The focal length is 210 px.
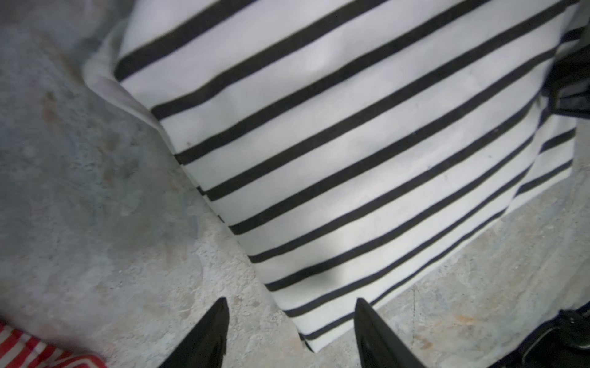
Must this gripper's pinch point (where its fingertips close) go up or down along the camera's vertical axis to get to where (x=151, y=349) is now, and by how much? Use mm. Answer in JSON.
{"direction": "down", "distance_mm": 52}

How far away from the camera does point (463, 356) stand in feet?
0.71

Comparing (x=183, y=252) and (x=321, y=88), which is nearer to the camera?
(x=321, y=88)

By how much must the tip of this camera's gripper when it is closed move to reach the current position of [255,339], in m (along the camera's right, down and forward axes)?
(-0.025, 0.054, 0.061)

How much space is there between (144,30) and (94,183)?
0.07m

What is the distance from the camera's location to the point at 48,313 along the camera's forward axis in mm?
119

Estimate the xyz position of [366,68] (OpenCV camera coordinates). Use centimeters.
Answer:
(3.0, -4.4, 8.0)

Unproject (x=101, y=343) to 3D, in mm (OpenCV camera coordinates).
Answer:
(-121, 92, 132)

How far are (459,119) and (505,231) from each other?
136mm

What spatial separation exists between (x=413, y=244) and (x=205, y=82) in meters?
0.13

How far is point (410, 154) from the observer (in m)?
0.10

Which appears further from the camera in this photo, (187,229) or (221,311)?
(187,229)

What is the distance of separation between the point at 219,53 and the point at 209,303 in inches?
5.35

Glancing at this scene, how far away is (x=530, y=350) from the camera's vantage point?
228 mm

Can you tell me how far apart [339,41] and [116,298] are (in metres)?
0.17

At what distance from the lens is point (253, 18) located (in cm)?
7.0

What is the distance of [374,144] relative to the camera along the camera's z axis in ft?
0.30

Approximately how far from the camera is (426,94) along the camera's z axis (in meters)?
0.09

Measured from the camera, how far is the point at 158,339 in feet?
0.46

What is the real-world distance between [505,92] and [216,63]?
0.13 meters

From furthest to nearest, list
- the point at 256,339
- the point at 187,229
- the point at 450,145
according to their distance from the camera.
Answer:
the point at 256,339 → the point at 187,229 → the point at 450,145

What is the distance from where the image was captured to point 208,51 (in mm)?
73

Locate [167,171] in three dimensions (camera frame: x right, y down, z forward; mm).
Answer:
(-64, -8, 107)

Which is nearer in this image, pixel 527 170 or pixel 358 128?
pixel 358 128

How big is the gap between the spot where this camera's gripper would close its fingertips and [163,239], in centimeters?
8.0

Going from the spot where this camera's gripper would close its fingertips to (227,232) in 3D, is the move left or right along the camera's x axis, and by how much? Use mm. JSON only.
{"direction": "left", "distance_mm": 37}

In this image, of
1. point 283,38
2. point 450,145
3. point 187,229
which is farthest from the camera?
point 187,229
